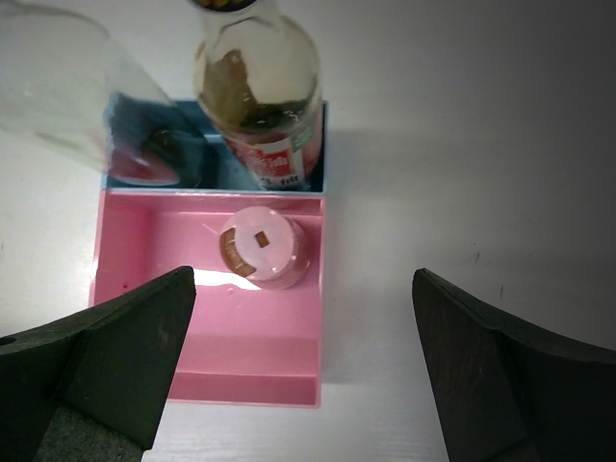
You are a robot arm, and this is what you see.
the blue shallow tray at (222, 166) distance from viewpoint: 0.350 m.
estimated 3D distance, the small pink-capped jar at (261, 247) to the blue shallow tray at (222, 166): 0.146 m.
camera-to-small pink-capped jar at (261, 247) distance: 0.234 m.
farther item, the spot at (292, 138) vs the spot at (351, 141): The spot at (351, 141).
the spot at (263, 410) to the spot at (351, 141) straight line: 0.256 m.
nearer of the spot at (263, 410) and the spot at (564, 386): The spot at (564, 386).
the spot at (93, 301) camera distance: 0.267 m.
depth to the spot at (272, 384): 0.304 m.
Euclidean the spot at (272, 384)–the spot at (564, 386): 0.278 m.
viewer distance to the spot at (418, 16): 0.373 m.
